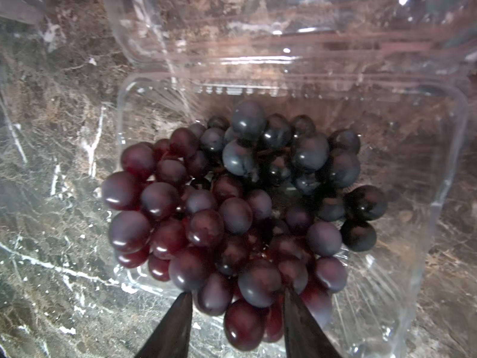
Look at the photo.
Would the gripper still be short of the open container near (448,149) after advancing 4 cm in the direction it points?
Yes.
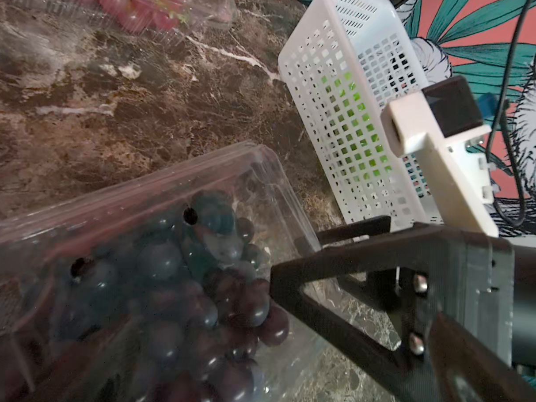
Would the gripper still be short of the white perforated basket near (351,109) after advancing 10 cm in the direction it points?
Yes.
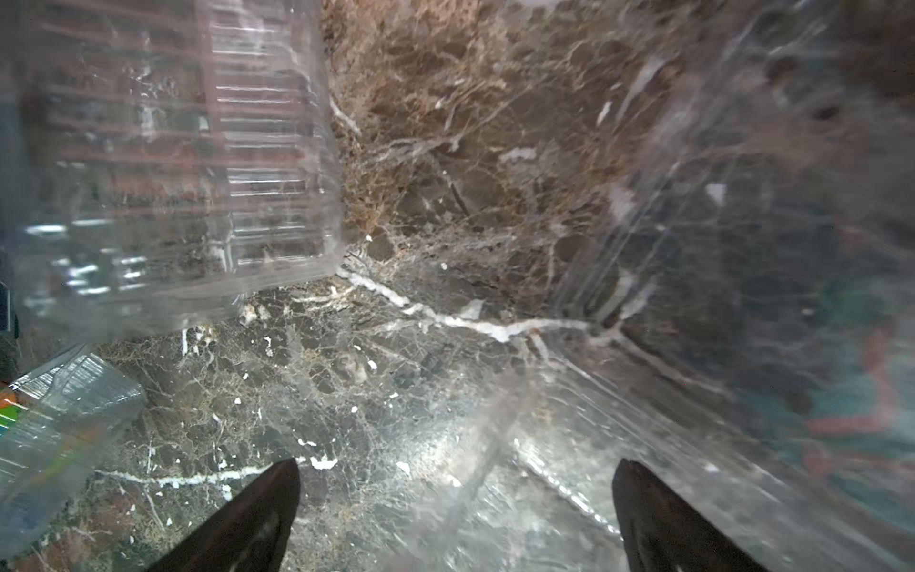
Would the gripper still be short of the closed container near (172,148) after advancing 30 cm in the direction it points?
No.
